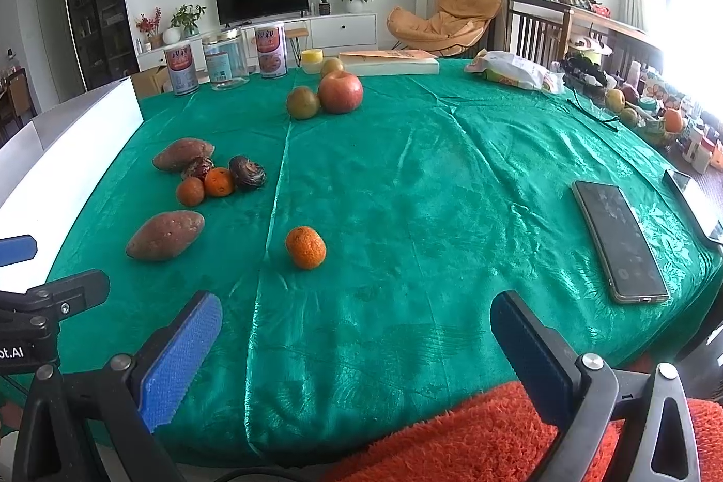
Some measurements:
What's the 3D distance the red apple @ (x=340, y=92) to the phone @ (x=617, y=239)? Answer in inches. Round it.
15

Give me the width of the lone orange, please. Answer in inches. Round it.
1

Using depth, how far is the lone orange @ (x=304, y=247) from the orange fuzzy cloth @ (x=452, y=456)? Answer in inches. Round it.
7

